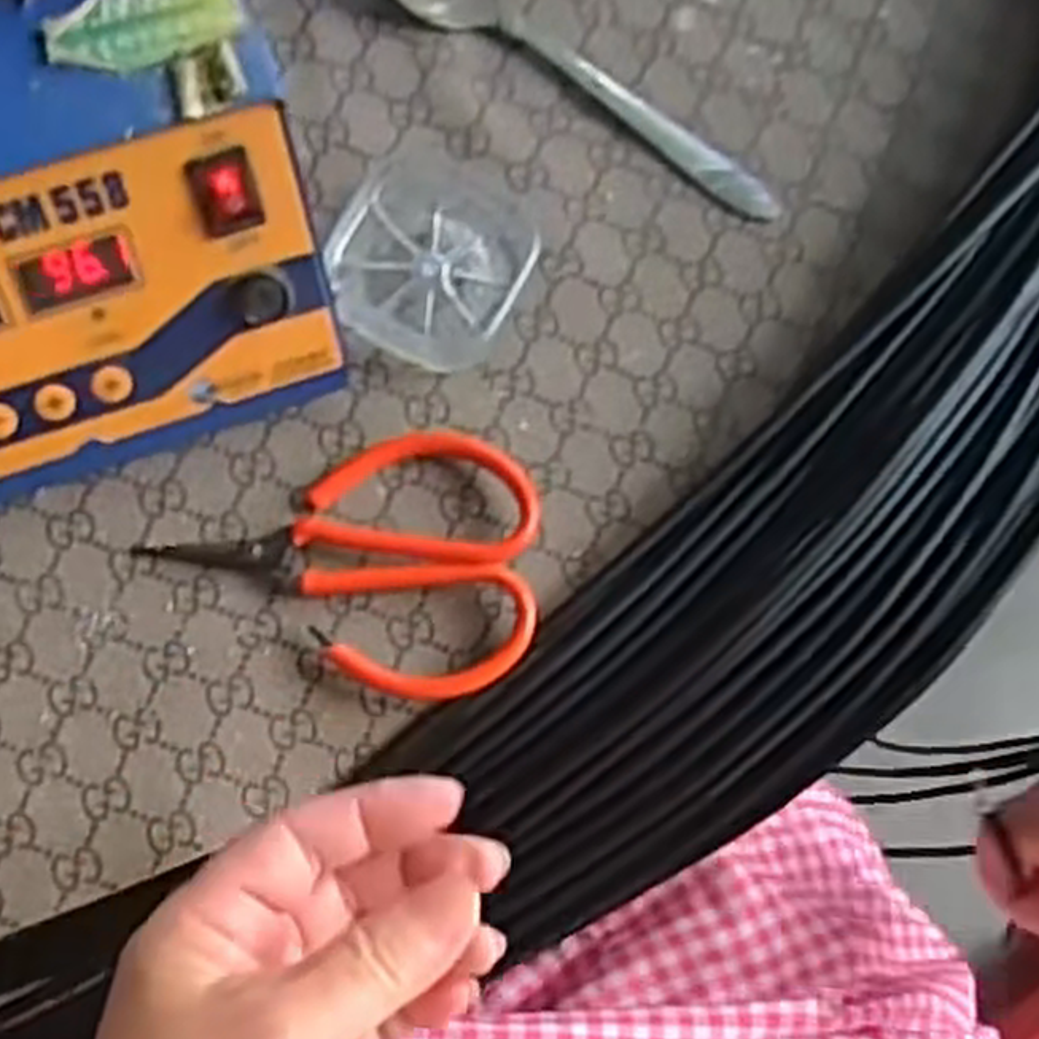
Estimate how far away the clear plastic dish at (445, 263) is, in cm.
39.4
